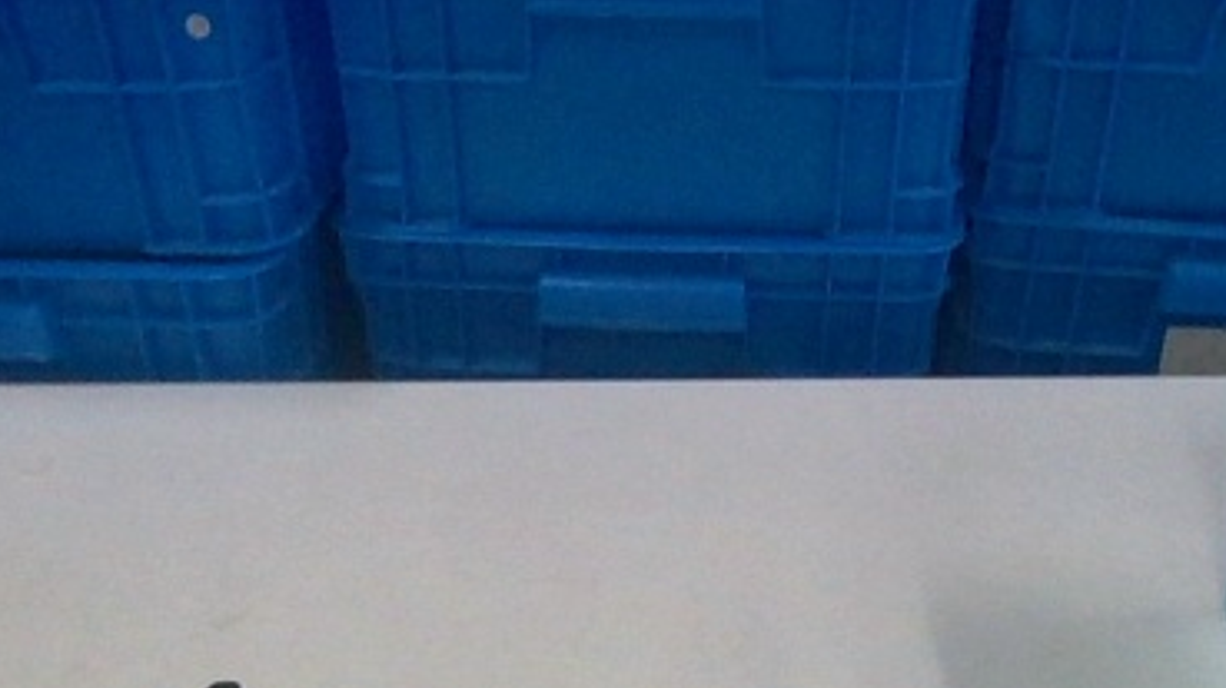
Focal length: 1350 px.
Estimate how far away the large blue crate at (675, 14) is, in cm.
60.1
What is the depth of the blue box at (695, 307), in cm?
67.7
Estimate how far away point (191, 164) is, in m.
0.591
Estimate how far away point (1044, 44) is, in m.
0.640
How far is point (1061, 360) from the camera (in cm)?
72.1
